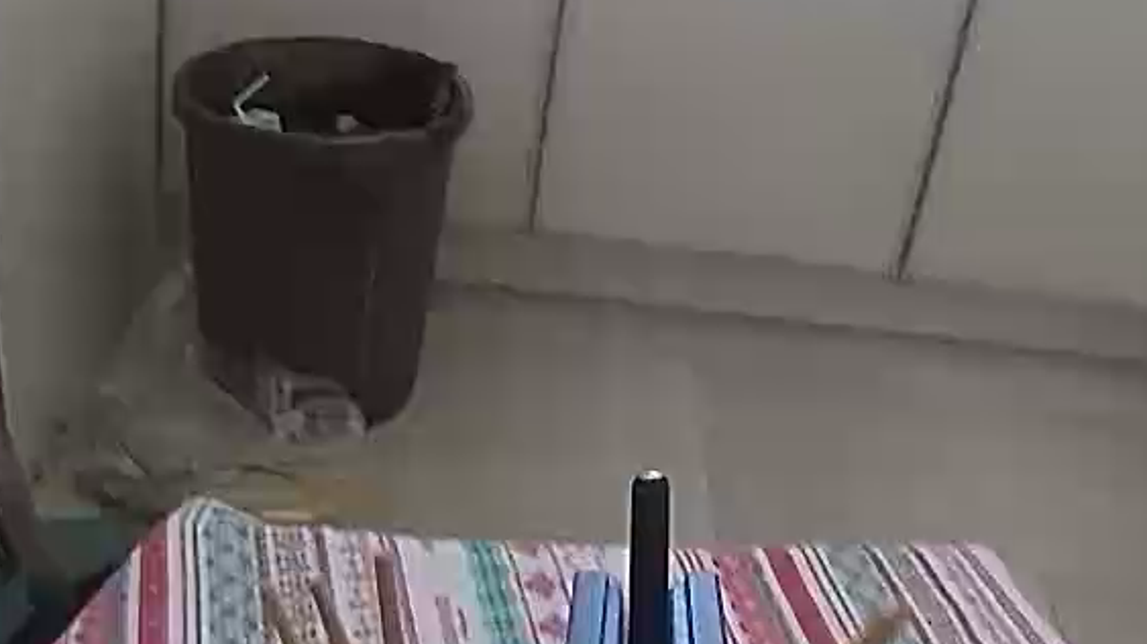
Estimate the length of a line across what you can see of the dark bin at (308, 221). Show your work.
True size ≈ 21.6 cm
Opposite edges: (187, 194), (435, 246)
Size in pixels = √((435 - 187)² + (246 - 194)²) = 253 px
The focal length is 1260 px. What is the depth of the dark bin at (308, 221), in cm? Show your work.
Depth = focal length × true size / size in pixels = 1260 × 21.6 / 253 = 107.6 cm
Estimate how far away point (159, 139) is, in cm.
120.7
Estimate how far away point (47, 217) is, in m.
0.93
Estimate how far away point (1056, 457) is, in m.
1.28
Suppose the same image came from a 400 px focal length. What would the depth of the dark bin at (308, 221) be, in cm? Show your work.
Depth = focal length × true size / size in pixels = 400 × 21.6 / 253 = 34.2 cm
